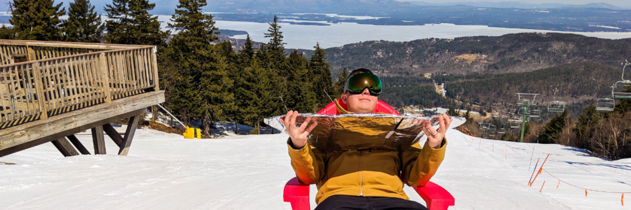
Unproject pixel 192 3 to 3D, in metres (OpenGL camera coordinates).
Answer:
(-9.44, 7.74, -29.08)

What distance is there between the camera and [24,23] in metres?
26.6

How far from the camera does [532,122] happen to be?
75.9 metres

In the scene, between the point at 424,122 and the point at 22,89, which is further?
the point at 22,89

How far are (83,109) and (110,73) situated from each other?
788mm

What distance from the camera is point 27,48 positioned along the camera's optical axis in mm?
7781

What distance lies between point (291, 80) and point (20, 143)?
40.5 meters

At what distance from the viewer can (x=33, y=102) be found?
197 inches

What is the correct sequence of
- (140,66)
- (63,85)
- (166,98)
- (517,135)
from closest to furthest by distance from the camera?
(63,85) → (140,66) → (166,98) → (517,135)

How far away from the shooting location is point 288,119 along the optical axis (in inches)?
92.3

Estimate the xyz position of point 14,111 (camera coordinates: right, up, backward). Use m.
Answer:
(-3.82, -0.08, -4.83)

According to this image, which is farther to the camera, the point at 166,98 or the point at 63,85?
the point at 166,98

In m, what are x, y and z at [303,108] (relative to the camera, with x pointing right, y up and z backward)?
(-1.17, -0.32, -38.53)

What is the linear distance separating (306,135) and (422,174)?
0.95 meters

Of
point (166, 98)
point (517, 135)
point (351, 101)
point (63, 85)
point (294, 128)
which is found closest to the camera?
point (294, 128)

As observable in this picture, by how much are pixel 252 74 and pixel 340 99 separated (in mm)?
29383

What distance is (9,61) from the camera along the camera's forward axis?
7.89 meters

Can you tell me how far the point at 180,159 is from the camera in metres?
7.68

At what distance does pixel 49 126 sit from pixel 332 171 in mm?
4392

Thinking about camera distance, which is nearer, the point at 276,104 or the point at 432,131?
the point at 432,131

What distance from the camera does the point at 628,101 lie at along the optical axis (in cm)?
3806

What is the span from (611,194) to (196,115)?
24884mm

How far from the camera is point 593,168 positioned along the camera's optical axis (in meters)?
11.4
